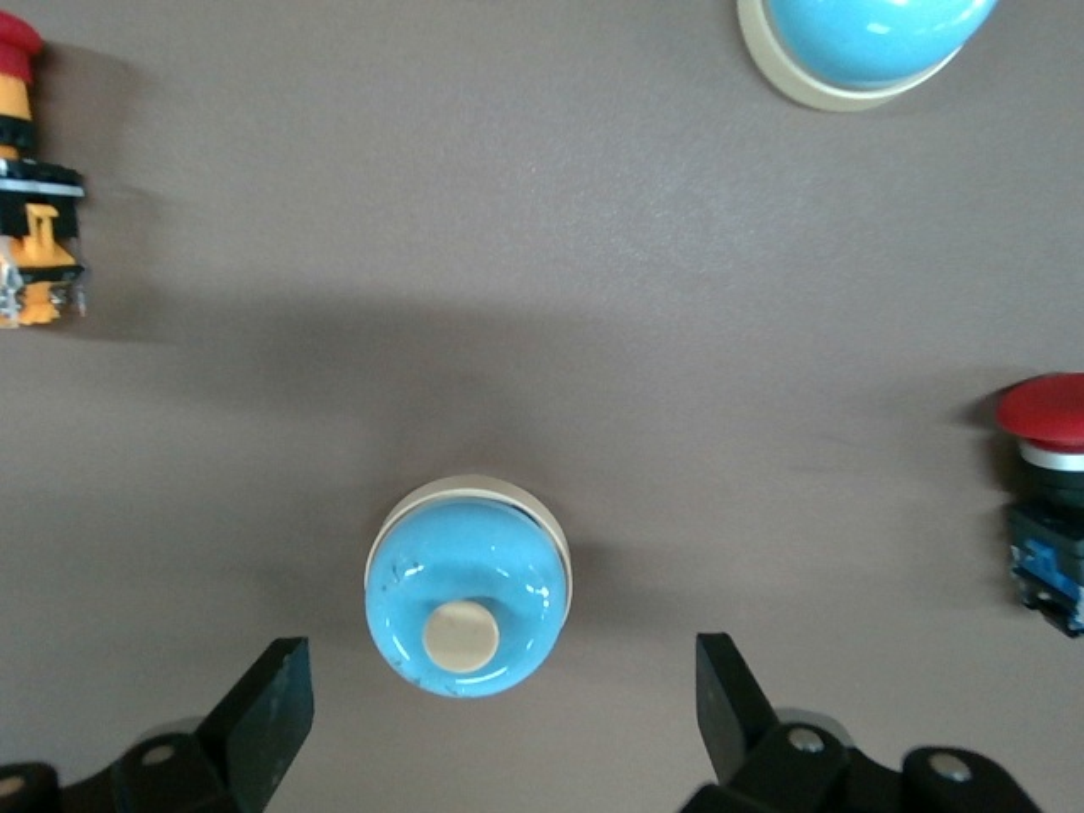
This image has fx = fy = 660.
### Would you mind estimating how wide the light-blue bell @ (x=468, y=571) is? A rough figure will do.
6 cm

